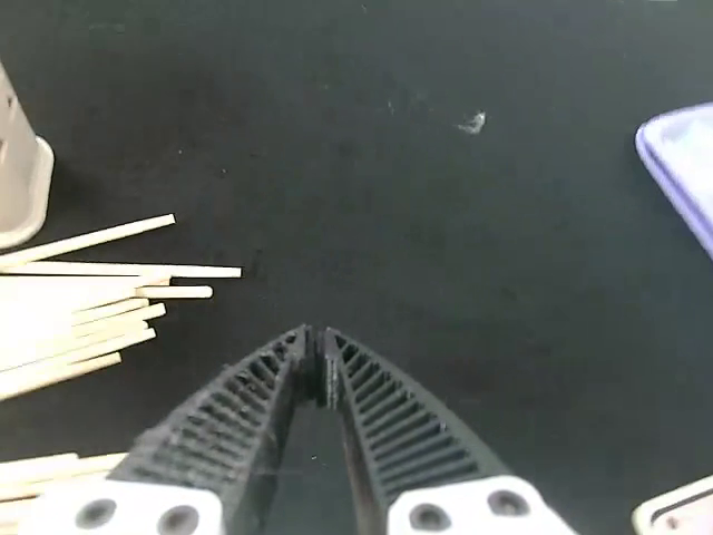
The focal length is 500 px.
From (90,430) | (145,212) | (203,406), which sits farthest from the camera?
(145,212)

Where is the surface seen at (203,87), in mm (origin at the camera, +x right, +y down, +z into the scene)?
(-89, -104, 306)

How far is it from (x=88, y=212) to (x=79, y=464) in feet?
0.400

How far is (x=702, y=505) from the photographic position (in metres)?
0.222

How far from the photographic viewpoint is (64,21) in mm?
319

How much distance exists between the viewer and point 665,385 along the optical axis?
24.9cm

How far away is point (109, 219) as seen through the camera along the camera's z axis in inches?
10.18

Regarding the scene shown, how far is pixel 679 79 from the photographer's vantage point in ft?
1.164

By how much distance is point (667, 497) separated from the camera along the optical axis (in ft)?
0.732

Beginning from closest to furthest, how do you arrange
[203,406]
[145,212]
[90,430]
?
[203,406] < [90,430] < [145,212]

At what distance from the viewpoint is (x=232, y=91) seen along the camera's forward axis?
1.007ft

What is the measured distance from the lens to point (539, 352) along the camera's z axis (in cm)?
25.1

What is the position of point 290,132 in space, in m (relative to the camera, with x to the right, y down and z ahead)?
(-0.035, -0.076, 0.298)

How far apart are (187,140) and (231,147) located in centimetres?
2.4

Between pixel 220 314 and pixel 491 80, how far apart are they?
9.12 inches

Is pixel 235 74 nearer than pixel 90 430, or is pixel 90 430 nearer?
pixel 90 430

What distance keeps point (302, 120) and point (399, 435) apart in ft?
0.793

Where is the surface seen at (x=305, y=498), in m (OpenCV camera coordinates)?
(-0.018, 0.098, 0.210)

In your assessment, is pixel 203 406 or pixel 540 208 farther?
pixel 540 208

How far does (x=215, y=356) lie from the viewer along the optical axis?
233 millimetres

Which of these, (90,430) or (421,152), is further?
(421,152)

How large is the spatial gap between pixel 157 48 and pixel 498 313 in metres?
0.259

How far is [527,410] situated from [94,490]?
20.5 cm
